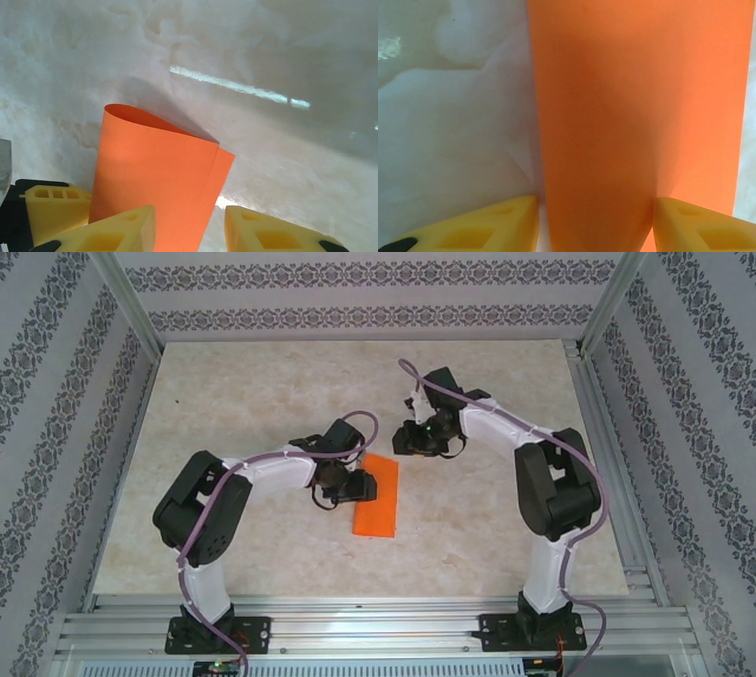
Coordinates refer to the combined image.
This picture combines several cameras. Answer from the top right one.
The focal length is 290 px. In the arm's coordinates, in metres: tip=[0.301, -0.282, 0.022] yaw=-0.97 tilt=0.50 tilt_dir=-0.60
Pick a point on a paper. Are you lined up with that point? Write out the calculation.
Paper: at (643, 59)
Going straight down, the gripper lands at: (590, 201)
Offset right in the picture ≈ 0.019 m
Offset up in the picture ≈ 0.047 m
Picture right, in the arm's axes = (cos(yaw), sin(yaw)) = (cos(-0.97), sin(-0.97)) = (0.565, -0.825)
Picture up, in the arm's axes = (-sin(yaw), cos(yaw)) = (0.825, 0.565)
Move = offset right × picture right + offset up × picture up = 0.019 × (0.565, -0.825) + 0.047 × (0.825, 0.565) = (0.050, 0.011) m
Target = tip + move = (0.301, -0.282) + (0.050, 0.011) = (0.351, -0.271) m
Distance to move = √(0.050² + 0.011²) = 0.051 m
Lined up (within 0.02 m)? 0.051 ≥ 0.02, so no
